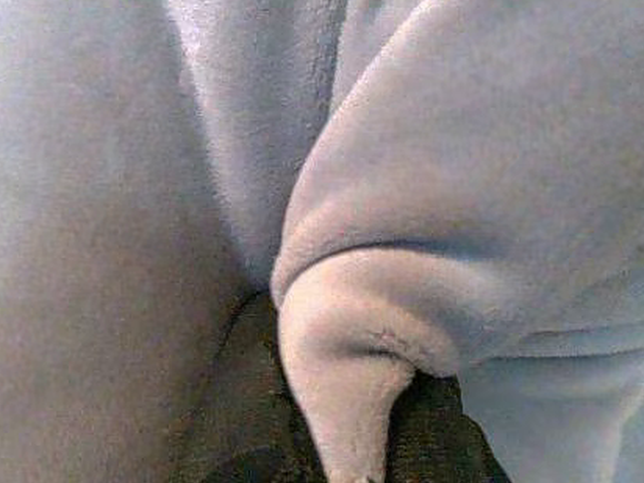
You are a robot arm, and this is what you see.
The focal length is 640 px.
Query: How far would I have to move to get from point <249, 354> to point <391, 216> in a straight line (centimeters)?
Result: Approx. 2.2 cm
Query: Distance of point <249, 354> from the lens (centimeters)?
Result: Approx. 7.0 cm
Query: What is the depth value of point <324, 411> (centimeters)?
Result: Approx. 6.3 cm
Query: Give the 3D distance separating point <111, 482> and point <324, 411>. Measure in centimeters.
Result: Approx. 3.2 cm
Query: what's the real distance point <574, 146> to point <228, 33>
Measure in centimeters.
Result: Approx. 3.9 cm
Query: Estimate depth: point <111, 482>. Measure in centimeters.
Result: Approx. 7.6 cm
